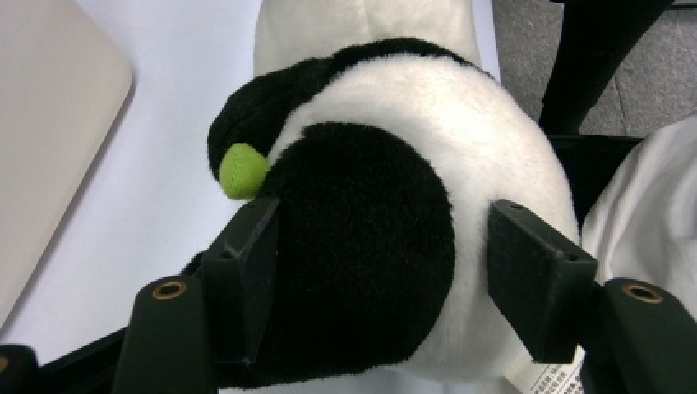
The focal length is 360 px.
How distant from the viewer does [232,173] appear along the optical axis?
121mm

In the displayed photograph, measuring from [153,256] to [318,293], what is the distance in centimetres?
17.7

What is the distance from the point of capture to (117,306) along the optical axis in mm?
230

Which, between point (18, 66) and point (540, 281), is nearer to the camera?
point (540, 281)

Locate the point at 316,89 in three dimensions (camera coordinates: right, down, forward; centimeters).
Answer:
(-1.2, -4.0, 13.3)

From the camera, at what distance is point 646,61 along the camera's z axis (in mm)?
999

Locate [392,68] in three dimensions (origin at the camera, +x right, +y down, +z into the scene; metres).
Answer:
(0.016, -0.047, 0.130)

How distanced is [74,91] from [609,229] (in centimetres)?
39.1

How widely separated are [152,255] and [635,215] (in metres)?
0.350

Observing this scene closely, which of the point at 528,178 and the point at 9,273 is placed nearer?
the point at 528,178

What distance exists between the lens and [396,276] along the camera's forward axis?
0.366ft

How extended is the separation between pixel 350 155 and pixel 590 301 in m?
0.079

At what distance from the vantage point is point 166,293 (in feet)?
0.212

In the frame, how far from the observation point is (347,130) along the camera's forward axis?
4.90 inches

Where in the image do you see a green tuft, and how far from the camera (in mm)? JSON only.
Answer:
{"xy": [244, 171], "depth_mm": 121}

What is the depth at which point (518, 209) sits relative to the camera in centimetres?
9.3

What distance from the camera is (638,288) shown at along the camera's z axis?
6.7 cm

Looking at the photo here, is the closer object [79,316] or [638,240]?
[79,316]
